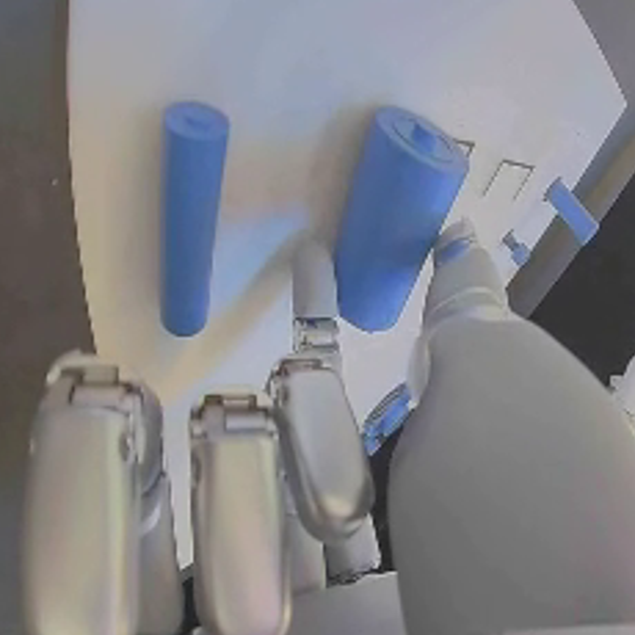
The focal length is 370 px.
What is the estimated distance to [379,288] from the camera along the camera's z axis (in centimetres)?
12.8

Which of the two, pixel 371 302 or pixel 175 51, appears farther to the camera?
pixel 371 302

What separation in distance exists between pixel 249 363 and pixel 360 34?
114 mm

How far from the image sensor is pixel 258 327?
0.152 m

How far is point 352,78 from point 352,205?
33 millimetres

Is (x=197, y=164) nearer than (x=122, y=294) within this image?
Yes

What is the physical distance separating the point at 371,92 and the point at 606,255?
768 millimetres

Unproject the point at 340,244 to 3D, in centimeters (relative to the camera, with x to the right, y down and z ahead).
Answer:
(0.8, -2.1, 13.1)

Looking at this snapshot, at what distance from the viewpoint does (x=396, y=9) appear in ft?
0.302

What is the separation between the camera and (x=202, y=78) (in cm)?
7.8

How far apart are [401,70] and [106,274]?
9.9 cm

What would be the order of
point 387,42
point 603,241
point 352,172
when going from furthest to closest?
point 603,241
point 352,172
point 387,42

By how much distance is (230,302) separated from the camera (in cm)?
13.3

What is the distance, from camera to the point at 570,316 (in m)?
0.701

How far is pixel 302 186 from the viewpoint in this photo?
0.119 metres

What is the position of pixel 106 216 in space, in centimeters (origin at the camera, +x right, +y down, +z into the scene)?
(-5.2, -2.0, 8.5)

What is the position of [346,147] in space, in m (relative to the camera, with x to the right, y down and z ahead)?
(0.008, -0.045, 0.118)

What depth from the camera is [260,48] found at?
0.081 meters

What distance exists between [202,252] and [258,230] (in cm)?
3.4

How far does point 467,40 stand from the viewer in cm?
11.2

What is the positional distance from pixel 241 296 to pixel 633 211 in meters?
0.785

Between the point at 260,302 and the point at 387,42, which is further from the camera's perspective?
the point at 260,302

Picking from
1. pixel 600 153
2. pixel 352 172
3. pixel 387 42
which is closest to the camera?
pixel 387 42
